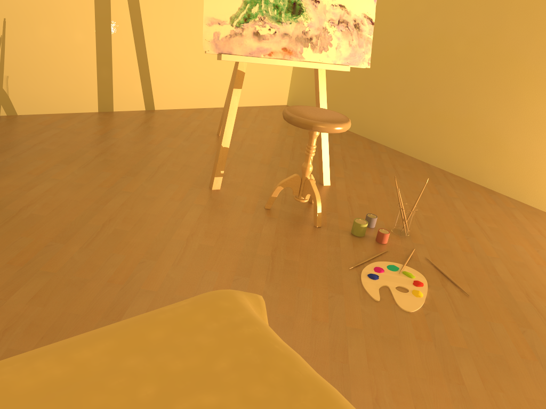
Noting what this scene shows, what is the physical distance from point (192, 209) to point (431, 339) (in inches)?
51.0

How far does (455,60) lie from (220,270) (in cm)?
258

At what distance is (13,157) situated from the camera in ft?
8.79

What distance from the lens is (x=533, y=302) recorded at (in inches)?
83.0

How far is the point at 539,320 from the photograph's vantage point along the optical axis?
1979mm

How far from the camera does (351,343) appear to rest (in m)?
1.67

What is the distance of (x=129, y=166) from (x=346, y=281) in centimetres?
152

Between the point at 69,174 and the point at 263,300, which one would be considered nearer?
the point at 263,300

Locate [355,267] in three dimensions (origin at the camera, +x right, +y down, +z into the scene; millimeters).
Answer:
(377, 285, 2152)

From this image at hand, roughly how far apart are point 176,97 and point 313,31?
181cm

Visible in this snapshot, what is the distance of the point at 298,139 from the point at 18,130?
2.02 m

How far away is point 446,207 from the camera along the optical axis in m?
2.99

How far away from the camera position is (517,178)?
3300 mm

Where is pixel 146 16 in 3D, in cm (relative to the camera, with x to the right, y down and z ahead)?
(-98, -146, 366)

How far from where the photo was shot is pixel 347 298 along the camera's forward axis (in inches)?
75.4

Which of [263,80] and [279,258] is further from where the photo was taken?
[263,80]

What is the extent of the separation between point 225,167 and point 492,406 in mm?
2043

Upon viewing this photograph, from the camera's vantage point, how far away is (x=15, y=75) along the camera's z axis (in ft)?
10.7

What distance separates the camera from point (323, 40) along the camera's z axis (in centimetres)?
268

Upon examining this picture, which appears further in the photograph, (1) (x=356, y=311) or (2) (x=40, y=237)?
(2) (x=40, y=237)

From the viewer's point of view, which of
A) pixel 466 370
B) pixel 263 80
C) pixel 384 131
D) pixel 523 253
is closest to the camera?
pixel 466 370

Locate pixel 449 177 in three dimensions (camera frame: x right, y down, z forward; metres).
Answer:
(1.34, -0.21, 3.57)

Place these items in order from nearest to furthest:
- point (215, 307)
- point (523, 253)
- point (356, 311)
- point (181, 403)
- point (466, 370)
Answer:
point (181, 403) < point (215, 307) < point (466, 370) < point (356, 311) < point (523, 253)
